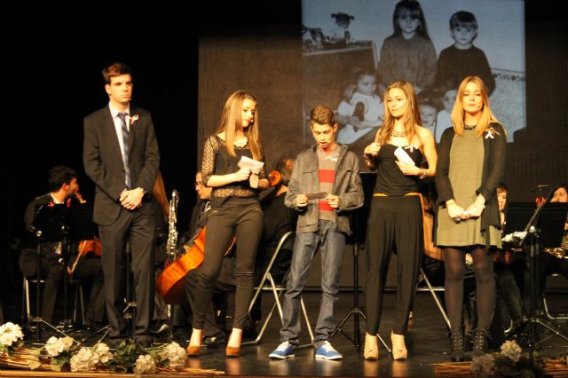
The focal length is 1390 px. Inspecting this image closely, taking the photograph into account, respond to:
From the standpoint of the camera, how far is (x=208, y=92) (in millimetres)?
15437

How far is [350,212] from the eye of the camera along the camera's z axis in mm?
8497

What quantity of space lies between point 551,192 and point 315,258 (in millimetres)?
7401

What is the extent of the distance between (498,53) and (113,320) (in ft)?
25.1

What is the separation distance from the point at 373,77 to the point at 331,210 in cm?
700

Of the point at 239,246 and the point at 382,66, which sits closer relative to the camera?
the point at 239,246

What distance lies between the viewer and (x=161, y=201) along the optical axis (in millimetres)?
9376

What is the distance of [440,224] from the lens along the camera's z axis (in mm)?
7972

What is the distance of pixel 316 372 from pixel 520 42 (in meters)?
8.19

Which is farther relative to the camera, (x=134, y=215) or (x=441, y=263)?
(x=441, y=263)

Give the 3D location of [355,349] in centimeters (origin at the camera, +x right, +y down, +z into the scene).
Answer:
(45, 101, 871)

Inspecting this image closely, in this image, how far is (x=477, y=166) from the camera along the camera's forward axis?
26.0 feet

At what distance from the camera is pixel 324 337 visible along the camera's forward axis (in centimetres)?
818

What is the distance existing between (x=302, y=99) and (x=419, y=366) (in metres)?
8.00

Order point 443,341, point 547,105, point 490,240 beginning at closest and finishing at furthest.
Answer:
point 490,240
point 443,341
point 547,105

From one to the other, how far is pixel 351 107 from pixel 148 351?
27.9 feet

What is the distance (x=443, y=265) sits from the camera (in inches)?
383

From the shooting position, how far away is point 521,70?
14.8 meters

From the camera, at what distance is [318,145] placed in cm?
855

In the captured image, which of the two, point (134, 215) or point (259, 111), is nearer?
point (134, 215)

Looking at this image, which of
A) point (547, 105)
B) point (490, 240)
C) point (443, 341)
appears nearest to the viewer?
point (490, 240)

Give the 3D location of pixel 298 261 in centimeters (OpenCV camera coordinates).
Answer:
(9, 43, 826)

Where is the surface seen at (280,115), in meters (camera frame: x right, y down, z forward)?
(-0.04, -0.81, 15.41)
